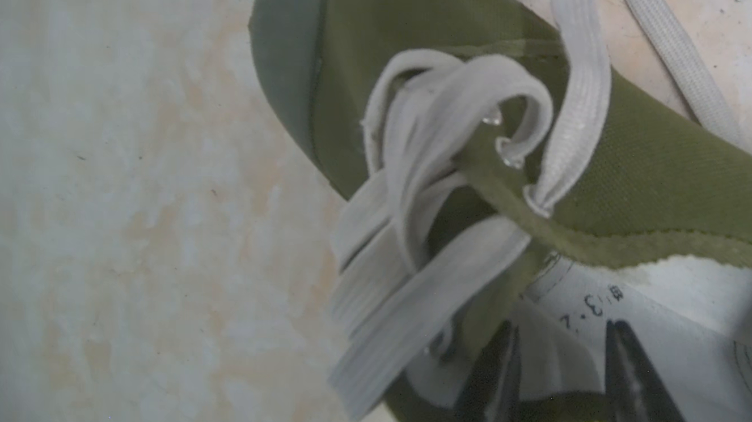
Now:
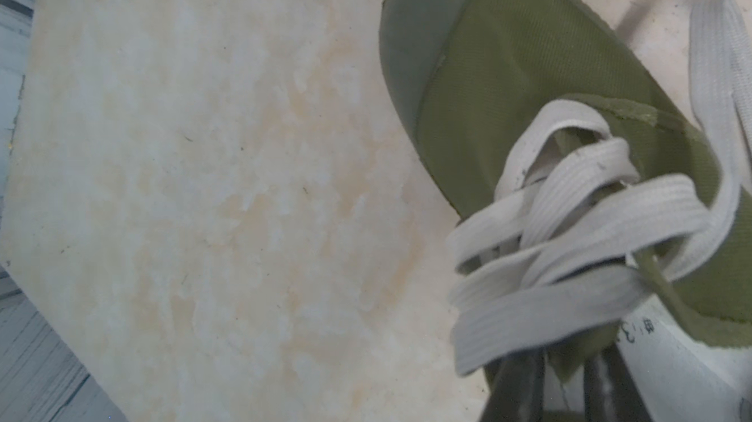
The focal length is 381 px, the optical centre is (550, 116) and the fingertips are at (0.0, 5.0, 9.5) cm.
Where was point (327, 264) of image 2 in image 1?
[248, 272]
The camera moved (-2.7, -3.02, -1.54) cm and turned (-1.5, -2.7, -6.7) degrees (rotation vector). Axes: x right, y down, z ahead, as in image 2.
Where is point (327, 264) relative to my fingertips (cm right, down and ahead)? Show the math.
In image 1: (248, 272)
Lens distortion: small
With the camera's turn undone = (248, 272) rotated by (1.5, 2.7, 6.7) degrees = (264, 222)
Shift in x = 264 − 327 = -63 px
Pixels from centre = 264 − 550 = -286 px
Depth = (focal length × move right − pixels from centre × move ahead) ÷ shift = (381 × (-2.7) − (-286) × (-1.54)) ÷ (-63) = (-1028.7 − 440.44) ÷ (-63) = -1469.14 ÷ (-63) = 23.3 cm
Right of the camera ≈ -13.7 cm
Down from the camera ≈ 8.5 cm
Offset = (right, down, depth) − fingertips = (-13.7, 8.5, 23.3) − (0.0, 5.0, 9.5) = (-13.7, 3.5, 13.8) cm
Would the fingertips close on that exact spot? no
